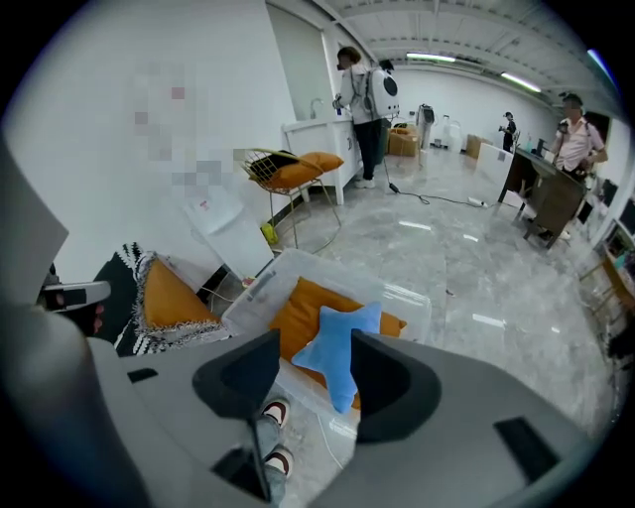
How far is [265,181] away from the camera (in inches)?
27.70

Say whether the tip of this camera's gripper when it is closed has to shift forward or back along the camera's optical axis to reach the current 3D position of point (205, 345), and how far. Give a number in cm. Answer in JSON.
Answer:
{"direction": "back", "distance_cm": 4.9}

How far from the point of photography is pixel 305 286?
2.206ft

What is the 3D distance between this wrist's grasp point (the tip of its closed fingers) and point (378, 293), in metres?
0.467

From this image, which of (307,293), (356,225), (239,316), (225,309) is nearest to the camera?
(239,316)

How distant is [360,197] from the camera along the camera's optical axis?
145.8cm

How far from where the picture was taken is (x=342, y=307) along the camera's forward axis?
55.6 cm

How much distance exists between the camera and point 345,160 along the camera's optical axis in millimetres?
1271

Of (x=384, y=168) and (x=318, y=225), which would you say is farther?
(x=384, y=168)

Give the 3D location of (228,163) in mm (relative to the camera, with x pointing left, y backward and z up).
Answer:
(425, -586, 464)

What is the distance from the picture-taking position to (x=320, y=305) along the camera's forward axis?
1.911 ft

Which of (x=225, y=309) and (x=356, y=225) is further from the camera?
(x=356, y=225)

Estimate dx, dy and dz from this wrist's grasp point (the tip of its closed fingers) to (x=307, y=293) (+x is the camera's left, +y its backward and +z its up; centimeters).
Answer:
(3.6, -53.1, -9.4)

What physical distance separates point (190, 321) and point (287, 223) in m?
1.183

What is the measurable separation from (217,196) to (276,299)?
56.8cm

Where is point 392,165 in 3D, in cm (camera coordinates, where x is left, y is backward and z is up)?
(-125.3, -209.3, 156.8)

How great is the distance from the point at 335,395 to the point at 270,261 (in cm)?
89.1

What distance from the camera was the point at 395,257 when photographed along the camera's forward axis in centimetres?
88.0

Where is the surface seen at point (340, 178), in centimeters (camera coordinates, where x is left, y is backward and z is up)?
(-21.8, -126.6, 74.8)

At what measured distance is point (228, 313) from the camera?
0.489m

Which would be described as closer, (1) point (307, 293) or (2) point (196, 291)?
(1) point (307, 293)

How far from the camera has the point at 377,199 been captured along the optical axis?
4.525 ft

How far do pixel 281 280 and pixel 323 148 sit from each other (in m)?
1.121

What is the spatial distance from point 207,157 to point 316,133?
904mm

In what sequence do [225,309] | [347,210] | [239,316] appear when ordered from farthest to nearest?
[347,210]
[225,309]
[239,316]

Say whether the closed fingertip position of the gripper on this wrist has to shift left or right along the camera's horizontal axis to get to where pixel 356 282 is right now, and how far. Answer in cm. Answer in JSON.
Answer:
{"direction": "right", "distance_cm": 15.6}

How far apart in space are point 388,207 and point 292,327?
1.270 m
